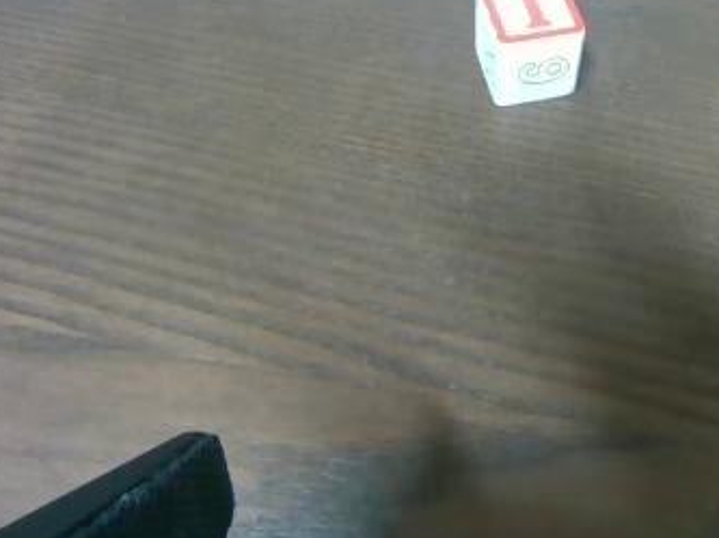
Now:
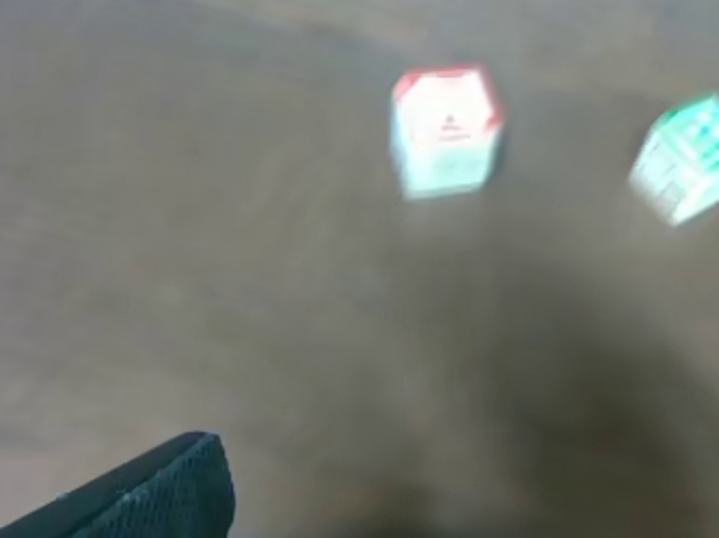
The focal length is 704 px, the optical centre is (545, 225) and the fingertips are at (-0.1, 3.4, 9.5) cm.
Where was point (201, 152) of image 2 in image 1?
[282, 73]
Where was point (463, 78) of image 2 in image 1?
out of view
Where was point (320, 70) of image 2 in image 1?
out of view
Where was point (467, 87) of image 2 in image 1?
out of view
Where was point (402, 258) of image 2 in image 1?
[487, 174]
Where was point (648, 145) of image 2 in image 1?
out of view
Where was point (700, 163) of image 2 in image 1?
out of view
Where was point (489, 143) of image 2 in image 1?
[573, 52]
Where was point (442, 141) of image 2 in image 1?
[523, 53]
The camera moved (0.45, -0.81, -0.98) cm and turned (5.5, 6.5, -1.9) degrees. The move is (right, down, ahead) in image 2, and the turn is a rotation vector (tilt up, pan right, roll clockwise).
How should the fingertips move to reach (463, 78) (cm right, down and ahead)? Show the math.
In image 1: out of view, so can't triangulate
Depth ~ 24.9 cm
Right of the camera = (x - centre x) * depth / focal length = (463 - 545) * 24.9 / 704 = -2.9 cm
Down from the camera = (y - centre y) * depth / focal length = (78 - 225) * 24.9 / 704 = -5.2 cm
Offset = (right, down, depth) - fingertips = (-2.9, -5.2, 24.9) - (-0.1, 3.4, 9.5) = (-2.8, -8.6, 15.4) cm
Between the fingers? no
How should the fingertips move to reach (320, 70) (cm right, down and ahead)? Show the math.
In image 1: out of view, so can't triangulate
Depth ~ 28.1 cm
Right of the camera = (x - centre x) * depth / focal length = (320 - 545) * 28.1 / 704 = -9.0 cm
Down from the camera = (y - centre y) * depth / focal length = (70 - 225) * 28.1 / 704 = -6.2 cm
Offset = (right, down, depth) - fingertips = (-9.0, -6.2, 28.1) - (-0.1, 3.4, 9.5) = (-8.9, -9.6, 18.6) cm
Between the fingers? no
